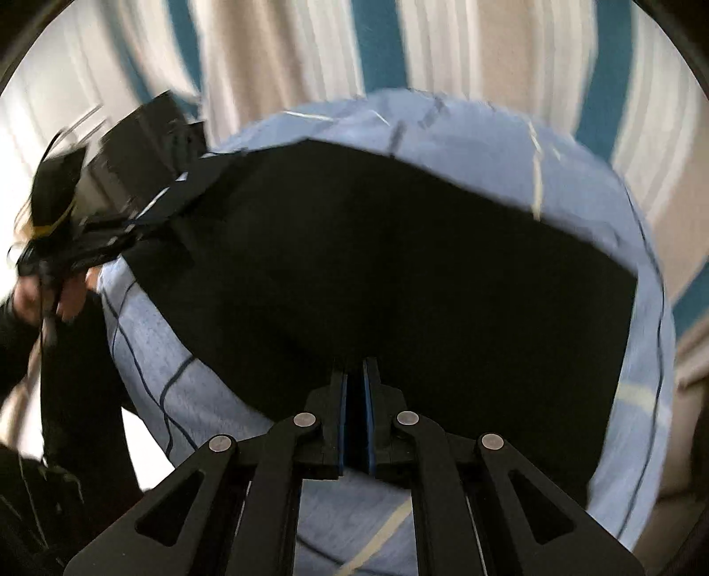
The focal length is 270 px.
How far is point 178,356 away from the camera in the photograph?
0.552 ft

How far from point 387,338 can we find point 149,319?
213 mm

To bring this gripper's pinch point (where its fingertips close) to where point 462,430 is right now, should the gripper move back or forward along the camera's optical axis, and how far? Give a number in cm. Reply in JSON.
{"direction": "back", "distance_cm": 2.2}

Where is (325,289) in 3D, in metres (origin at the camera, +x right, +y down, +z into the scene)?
(-0.015, -0.005, 0.157)

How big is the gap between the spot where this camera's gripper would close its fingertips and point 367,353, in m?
0.011

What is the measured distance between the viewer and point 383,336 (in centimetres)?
13.6

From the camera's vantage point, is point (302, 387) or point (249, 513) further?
point (302, 387)

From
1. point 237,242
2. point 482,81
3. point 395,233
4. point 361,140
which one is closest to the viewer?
point 395,233

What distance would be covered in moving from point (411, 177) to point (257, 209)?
131mm

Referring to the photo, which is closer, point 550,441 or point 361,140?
point 550,441

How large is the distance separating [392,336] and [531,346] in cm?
7.5

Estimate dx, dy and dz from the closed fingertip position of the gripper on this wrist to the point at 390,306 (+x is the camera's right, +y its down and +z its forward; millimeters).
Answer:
(19, -31, 15)

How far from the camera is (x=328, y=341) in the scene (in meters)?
0.140

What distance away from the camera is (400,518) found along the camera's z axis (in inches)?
3.84

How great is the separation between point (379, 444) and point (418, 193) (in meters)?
0.163

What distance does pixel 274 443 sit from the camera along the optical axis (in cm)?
6.5

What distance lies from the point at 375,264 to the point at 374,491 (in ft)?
0.410

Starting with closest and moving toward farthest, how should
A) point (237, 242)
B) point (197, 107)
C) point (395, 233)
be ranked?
point (395, 233), point (237, 242), point (197, 107)

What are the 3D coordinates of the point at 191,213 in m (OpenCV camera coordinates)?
(-0.175, -0.091, 0.248)

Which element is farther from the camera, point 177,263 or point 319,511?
point 177,263

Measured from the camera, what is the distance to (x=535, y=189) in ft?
0.685

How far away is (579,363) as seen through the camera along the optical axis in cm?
10.6

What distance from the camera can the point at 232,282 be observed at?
0.590 feet

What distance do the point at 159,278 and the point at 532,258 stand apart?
0.301 metres

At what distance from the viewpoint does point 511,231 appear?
15.3 centimetres

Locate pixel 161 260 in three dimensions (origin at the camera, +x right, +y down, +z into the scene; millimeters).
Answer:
(-187, -36, 217)

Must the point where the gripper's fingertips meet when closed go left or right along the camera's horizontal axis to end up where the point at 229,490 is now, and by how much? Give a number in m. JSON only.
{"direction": "left", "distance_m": 0.033}
